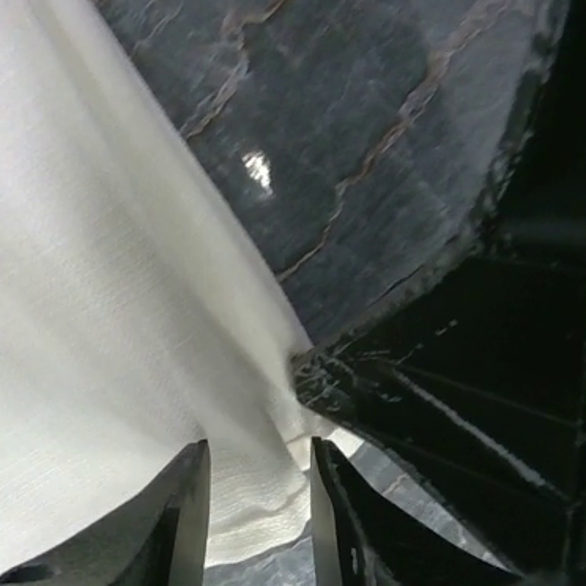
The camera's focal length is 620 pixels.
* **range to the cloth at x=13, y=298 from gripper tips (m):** 0.069
